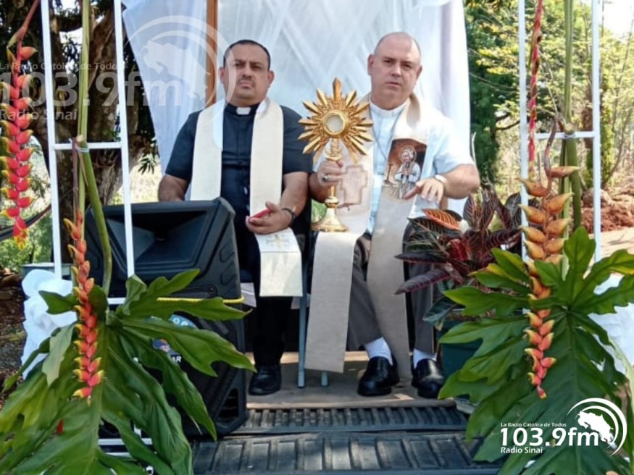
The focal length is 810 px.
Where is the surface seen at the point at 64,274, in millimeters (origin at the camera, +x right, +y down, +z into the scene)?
(-1059, 153, 3394)

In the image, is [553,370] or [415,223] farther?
[415,223]

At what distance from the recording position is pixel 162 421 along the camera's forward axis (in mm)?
2439

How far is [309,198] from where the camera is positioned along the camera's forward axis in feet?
13.2

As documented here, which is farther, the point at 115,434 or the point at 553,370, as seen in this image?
the point at 115,434

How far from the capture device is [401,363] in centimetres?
369

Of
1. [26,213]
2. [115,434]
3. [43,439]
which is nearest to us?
[43,439]

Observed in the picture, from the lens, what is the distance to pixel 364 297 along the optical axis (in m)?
3.67

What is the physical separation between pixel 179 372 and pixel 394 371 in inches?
53.4

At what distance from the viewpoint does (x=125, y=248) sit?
287 centimetres

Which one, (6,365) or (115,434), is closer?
(115,434)

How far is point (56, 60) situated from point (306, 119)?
4597 millimetres

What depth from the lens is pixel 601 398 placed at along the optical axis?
2.41 m

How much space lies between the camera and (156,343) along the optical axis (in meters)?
2.87

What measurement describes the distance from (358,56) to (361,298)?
2014mm

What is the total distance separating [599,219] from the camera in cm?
282

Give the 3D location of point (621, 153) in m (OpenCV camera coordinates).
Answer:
(6.01, -1.65, 16.07)

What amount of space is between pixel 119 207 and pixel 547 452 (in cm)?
169

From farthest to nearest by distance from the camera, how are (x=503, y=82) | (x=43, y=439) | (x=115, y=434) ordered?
1. (x=503, y=82)
2. (x=115, y=434)
3. (x=43, y=439)

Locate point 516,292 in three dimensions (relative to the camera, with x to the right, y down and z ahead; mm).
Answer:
(626, 171, 2545)

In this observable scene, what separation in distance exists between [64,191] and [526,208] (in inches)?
248

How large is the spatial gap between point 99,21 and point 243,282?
5074 mm

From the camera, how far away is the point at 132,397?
2.47 m
